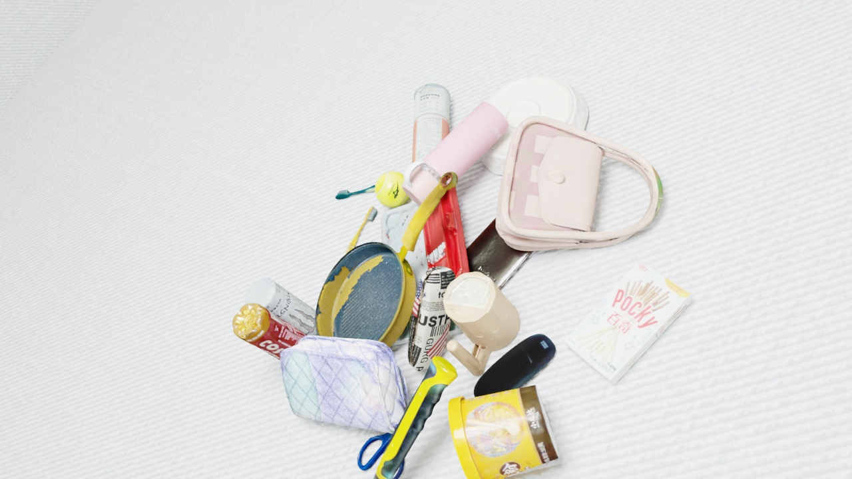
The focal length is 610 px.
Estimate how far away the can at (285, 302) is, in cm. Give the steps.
Opposite edges: (247, 292), (316, 329)
Real size ≈ 13.0 cm
Size in pixels = √((316 − 247)² + (329 − 292)²) = 78 px
Depth = focal length × real size / size in pixels = 610 × 13.0 / 78 = 101.7 cm
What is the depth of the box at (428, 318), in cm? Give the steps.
Opposite edges: (439, 266), (421, 371)
Real size ≈ 15.5 cm
Size in pixels = √((439 − 421)² + (371 − 266)²) = 107 px
Depth = focal length × real size / size in pixels = 610 × 15.5 / 107 = 88.4 cm
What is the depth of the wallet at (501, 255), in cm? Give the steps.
Opposite edges: (494, 220), (501, 288)
Real size ≈ 10.9 cm
Size in pixels = √((501 − 494)² + (288 − 220)²) = 68 px
Depth = focal length × real size / size in pixels = 610 × 10.9 / 68 = 97.8 cm
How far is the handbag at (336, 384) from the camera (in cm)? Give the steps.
Opposite edges: (283, 383), (405, 383)
Real size ≈ 18.1 cm
Size in pixels = 405 − 283 = 122 px
Depth = focal length × real size / size in pixels = 610 × 18.1 / 122 = 90.5 cm
